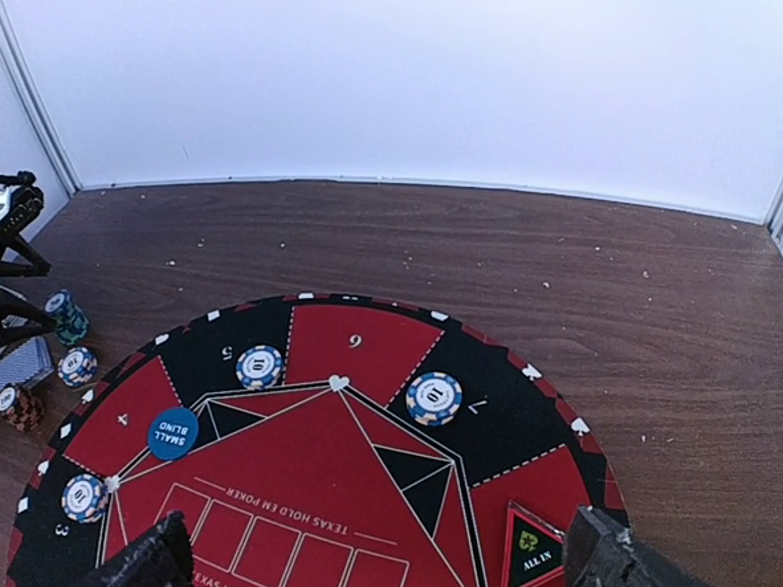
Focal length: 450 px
If the gripper moves 36cm in the direction it points, is it still short of the blue-and-white poker chip located at (435, 395), or not?
No
aligned with the blue-and-white poker chip located at (435, 395) within 5.1cm?
No
